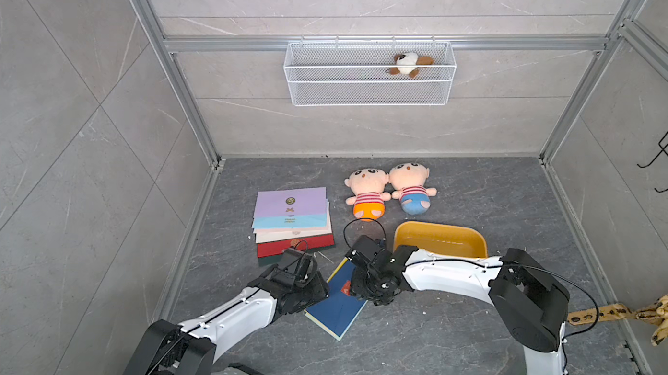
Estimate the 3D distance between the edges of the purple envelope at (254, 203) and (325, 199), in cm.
22.5
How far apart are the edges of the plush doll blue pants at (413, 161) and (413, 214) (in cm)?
16.6
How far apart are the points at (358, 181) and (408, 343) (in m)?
0.466
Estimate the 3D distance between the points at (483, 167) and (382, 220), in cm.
41.5
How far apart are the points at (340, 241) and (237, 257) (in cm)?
29.5
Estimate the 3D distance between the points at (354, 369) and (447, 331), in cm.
24.1
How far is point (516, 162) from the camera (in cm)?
121.8
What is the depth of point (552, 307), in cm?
50.6
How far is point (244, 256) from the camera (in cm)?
98.9
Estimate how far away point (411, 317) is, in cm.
87.6
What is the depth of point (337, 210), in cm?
108.9
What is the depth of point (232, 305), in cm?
55.2
